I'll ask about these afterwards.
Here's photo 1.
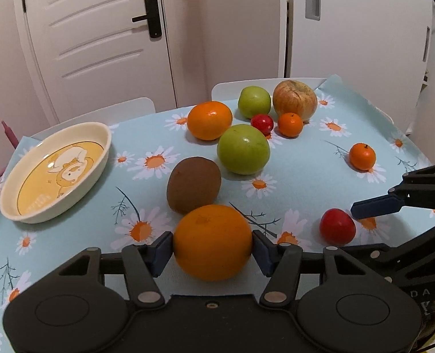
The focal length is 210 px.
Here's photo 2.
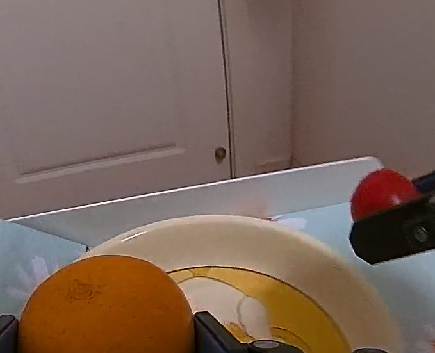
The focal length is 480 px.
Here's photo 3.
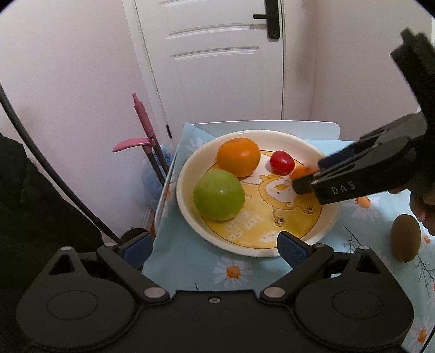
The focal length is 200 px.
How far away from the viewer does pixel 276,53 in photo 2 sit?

48.9 inches

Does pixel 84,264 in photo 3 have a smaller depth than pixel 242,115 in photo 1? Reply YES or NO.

YES

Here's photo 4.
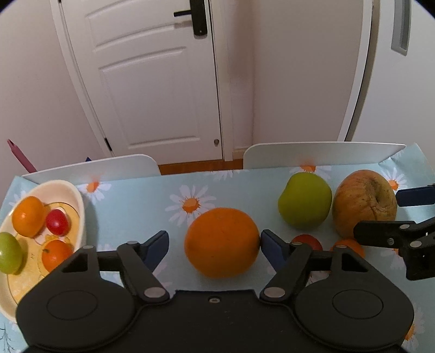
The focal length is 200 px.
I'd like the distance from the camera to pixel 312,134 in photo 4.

16.0 inches

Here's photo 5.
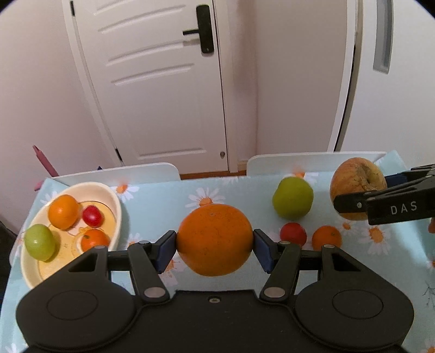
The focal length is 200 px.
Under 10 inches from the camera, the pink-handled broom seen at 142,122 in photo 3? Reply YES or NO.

NO

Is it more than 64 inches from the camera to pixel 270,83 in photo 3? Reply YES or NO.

NO

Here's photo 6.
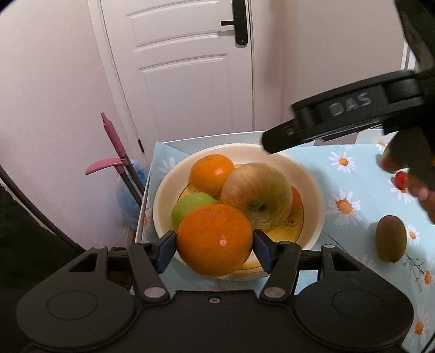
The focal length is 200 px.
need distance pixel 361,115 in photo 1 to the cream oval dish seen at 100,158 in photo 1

17.1 inches

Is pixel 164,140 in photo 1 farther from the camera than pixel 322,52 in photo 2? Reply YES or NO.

NO

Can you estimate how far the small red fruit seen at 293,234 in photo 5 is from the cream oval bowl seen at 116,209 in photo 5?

9.0 inches

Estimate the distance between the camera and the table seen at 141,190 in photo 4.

9.3 inches

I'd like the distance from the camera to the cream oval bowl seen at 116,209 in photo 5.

10.0 inches

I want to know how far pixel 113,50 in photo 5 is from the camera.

32.0 inches

